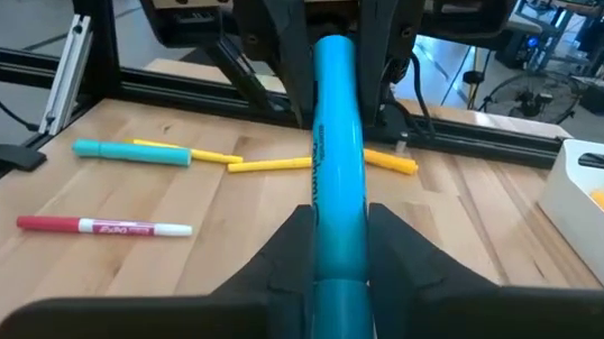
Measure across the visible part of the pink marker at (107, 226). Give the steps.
Real span ≈ 13.4 cm
Edges: (17, 222), (191, 230)
Span in pixels = √((191 − 17)² + (230 − 222)²) = 174 px
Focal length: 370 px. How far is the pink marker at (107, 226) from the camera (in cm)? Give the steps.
Depth = focal length × real span / span in pixels = 370 × 13.4 / 174 = 28.5 cm
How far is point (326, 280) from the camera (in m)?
0.092
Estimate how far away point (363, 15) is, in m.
0.137
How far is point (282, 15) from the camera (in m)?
0.139
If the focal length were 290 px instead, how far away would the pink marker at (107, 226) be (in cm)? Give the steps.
Depth = focal length × real span / span in pixels = 290 × 13.4 / 174 = 22.3 cm
